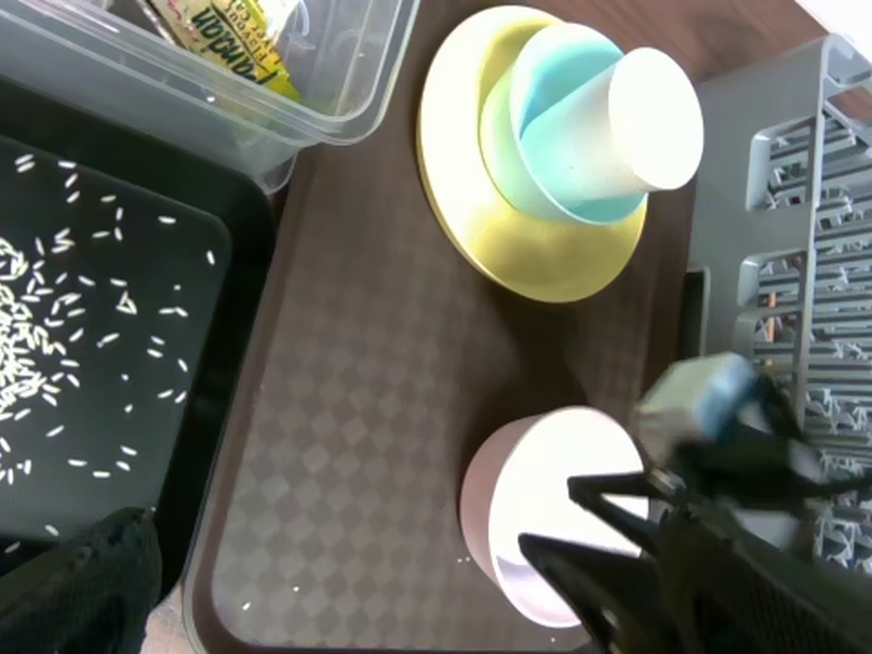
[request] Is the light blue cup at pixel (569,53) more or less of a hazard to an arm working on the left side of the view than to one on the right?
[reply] Less.
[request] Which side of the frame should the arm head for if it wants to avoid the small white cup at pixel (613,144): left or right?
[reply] Left.
